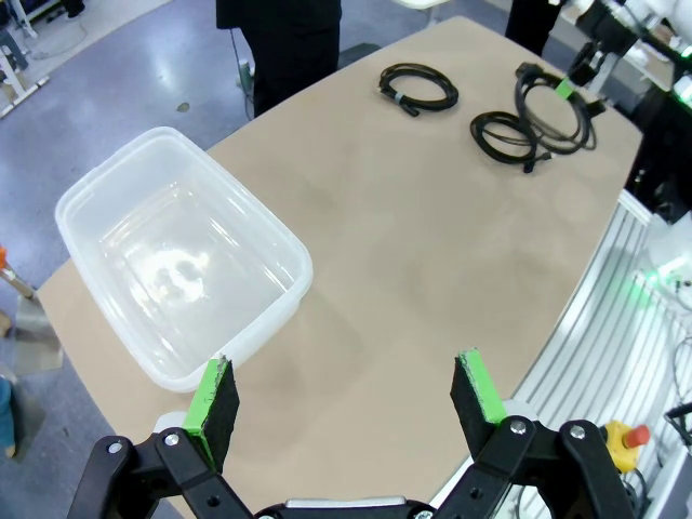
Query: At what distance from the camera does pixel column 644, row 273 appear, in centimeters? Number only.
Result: 72.0
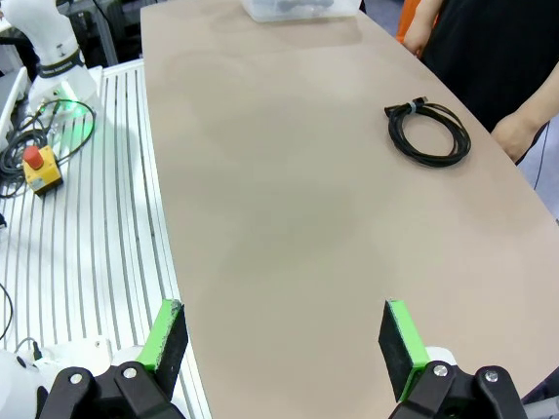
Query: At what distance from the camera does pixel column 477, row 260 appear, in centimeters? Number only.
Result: 42.8
